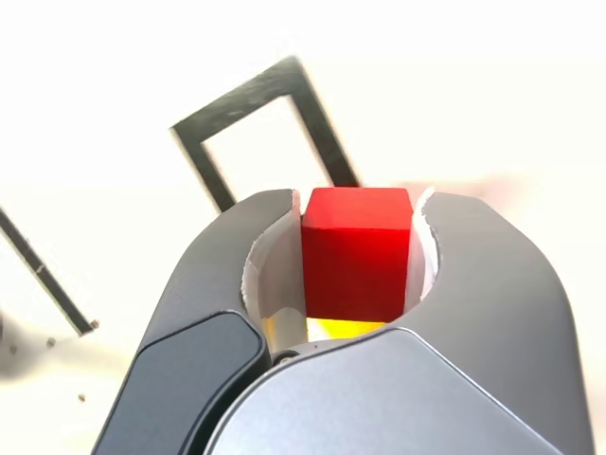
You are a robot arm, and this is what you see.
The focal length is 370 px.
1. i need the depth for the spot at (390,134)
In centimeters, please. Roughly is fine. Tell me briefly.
The camera is separated from the spot at (390,134) by 21 cm.
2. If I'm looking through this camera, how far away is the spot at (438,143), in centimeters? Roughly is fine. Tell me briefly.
The spot at (438,143) sits 21 cm from the camera.
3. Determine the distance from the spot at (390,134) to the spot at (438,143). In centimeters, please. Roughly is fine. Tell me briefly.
Straight-line distance, the spot at (390,134) to the spot at (438,143): 3 cm.
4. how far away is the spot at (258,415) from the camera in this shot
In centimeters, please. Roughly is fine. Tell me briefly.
The camera sees the spot at (258,415) at a depth of 5 cm.
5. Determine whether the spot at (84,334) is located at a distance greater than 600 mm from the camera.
No.
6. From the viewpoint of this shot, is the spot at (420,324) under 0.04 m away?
No.
